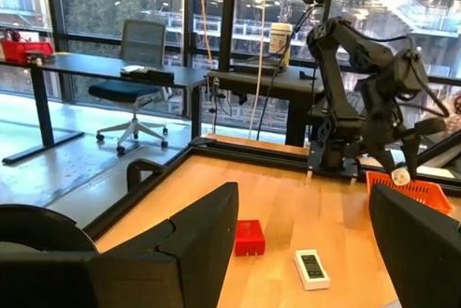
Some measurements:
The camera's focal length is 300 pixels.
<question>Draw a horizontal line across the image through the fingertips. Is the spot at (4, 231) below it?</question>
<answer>yes</answer>
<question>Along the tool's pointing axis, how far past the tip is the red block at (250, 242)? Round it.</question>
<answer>0.29 m</answer>
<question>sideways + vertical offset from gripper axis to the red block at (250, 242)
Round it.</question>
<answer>0.05 m left, 0.25 m down</answer>
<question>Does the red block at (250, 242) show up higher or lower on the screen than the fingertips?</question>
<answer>lower</answer>
